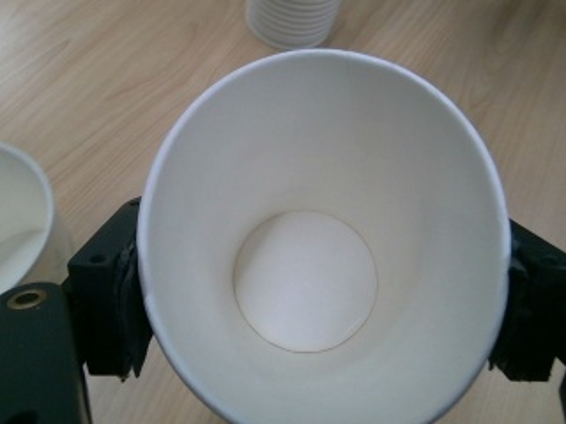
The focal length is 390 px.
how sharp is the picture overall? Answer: a bit soft and grainy
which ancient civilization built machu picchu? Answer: the inca
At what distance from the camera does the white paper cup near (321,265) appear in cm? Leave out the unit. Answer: 13.1
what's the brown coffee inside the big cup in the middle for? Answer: there's no coffee in it, the cup in the middle is empty.
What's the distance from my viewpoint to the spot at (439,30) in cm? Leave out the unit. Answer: 35.1
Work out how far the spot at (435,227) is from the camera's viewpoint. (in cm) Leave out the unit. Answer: 8.9
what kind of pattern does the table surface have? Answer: light wood grain
